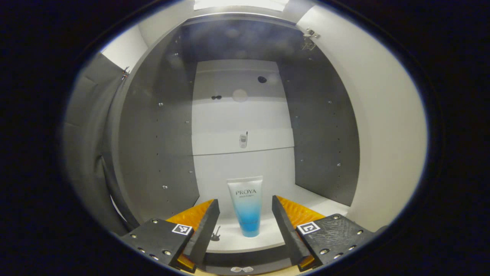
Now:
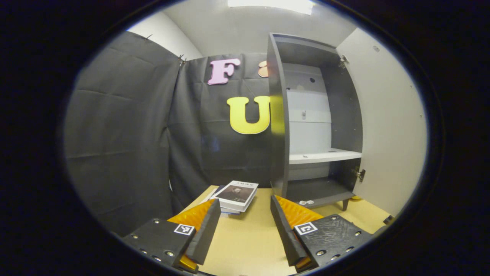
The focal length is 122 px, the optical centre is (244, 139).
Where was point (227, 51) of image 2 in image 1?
hidden
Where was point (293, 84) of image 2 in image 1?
[228, 90]
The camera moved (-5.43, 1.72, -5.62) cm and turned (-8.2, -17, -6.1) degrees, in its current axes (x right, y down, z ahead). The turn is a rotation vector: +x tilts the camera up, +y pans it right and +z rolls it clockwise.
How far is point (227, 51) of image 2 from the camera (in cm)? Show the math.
Same point in image 1: hidden, so can't triangulate
Estimated depth ≈ 57.5 cm
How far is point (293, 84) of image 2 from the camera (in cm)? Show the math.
Same point in image 1: (228, 90)
Lens distortion: too large to triangulate
Estimated depth ≈ 17.3 cm
